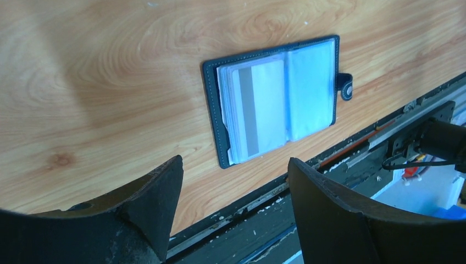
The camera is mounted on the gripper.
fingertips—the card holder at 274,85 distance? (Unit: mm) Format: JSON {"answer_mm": 103}
